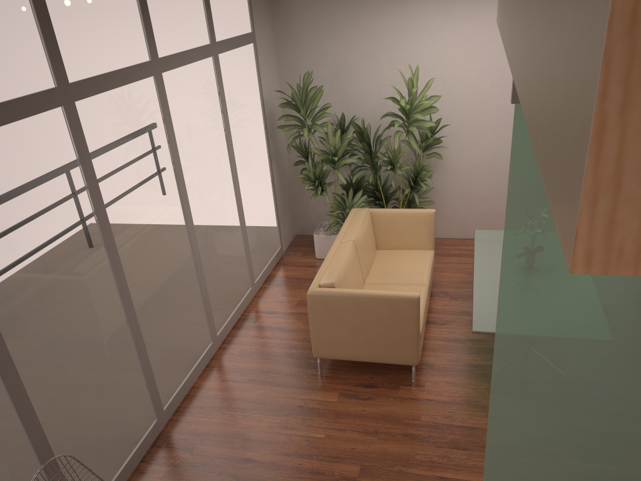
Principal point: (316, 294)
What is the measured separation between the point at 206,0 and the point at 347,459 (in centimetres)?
379

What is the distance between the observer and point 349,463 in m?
3.76

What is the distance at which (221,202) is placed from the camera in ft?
16.5

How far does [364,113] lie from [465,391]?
3507 millimetres

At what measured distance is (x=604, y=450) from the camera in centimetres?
181

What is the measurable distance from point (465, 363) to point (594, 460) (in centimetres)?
277

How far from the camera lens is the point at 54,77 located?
2957 millimetres

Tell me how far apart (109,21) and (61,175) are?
42.4 inches

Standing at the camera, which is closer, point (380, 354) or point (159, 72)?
point (159, 72)

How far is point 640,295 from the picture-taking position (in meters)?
1.53

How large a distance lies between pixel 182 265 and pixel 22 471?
77.1 inches

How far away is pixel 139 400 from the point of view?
3.89 m

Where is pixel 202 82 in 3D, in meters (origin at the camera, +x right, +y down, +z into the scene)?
(-0.94, -1.75, 4.57)

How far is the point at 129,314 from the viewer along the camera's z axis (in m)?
3.72

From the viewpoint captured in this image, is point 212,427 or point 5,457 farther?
point 212,427

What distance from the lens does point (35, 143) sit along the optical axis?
2.86m

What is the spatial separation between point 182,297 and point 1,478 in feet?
6.42

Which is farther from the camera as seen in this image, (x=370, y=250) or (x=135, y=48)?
(x=370, y=250)

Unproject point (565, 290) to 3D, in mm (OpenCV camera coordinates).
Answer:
(709, -11, 1573)

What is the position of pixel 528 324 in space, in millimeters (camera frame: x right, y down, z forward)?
(633, 89, 1654)

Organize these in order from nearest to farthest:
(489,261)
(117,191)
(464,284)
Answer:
(117,191)
(489,261)
(464,284)

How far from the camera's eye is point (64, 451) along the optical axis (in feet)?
10.4

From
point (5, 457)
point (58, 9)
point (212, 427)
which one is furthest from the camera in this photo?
point (212, 427)
